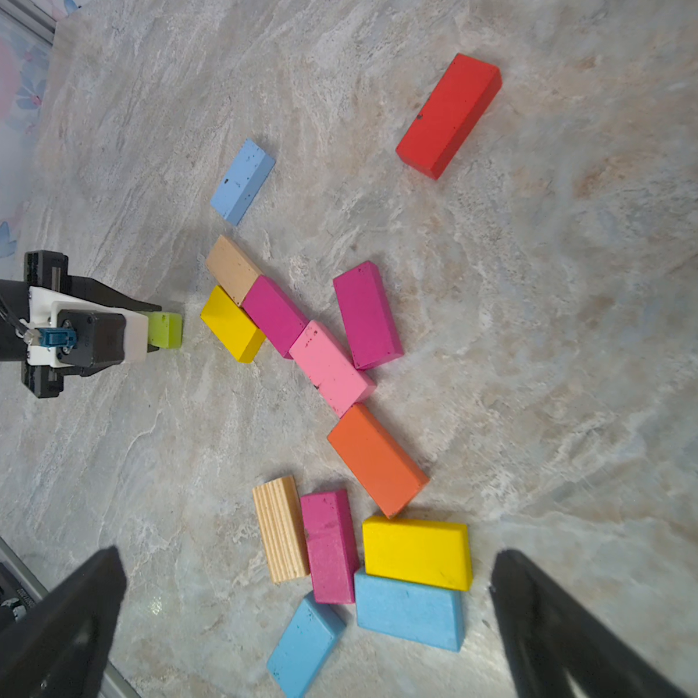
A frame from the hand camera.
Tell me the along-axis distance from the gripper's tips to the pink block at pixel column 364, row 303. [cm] The forward distance from the fingertips along the approach axis to the pink block at pixel column 364, row 303 is 17.6 cm.
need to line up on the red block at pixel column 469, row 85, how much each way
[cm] Relative to where the gripper currently aims, the red block at pixel column 469, row 85 lies 8.9 cm right and 11.5 cm up.
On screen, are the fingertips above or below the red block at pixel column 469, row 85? In the photo, the fingertips are below the red block at pixel column 469, row 85.
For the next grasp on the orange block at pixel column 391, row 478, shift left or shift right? Measured against the claw, the orange block at pixel column 391, row 478 lies right.
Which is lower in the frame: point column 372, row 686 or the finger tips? Point column 372, row 686 is lower in the frame.
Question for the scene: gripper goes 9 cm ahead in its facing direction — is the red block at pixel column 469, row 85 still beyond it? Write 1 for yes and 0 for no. 1
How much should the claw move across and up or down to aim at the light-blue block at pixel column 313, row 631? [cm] To aim the arm at the light-blue block at pixel column 313, row 631, jog it 0.2 cm left and 17.1 cm down.
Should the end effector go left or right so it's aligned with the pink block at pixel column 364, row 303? In the photo, the pink block at pixel column 364, row 303 is found to the right of the gripper.
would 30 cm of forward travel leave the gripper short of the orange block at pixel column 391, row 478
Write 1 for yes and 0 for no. 0
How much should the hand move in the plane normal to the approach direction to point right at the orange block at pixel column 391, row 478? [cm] The alignment correction needed for the orange block at pixel column 391, row 478 in the gripper frame is 4.3 cm right and 7.8 cm down.
